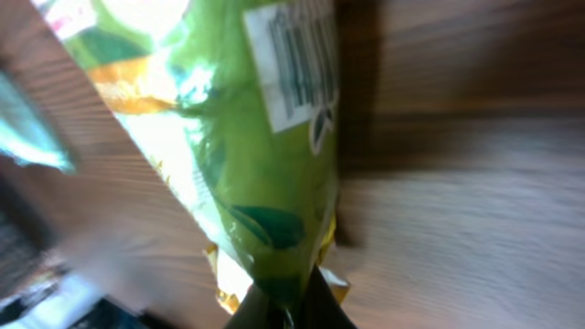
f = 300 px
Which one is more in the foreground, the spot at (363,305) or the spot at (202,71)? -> spot at (202,71)
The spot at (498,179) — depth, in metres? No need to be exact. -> 0.08
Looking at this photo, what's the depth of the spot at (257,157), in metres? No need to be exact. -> 0.06
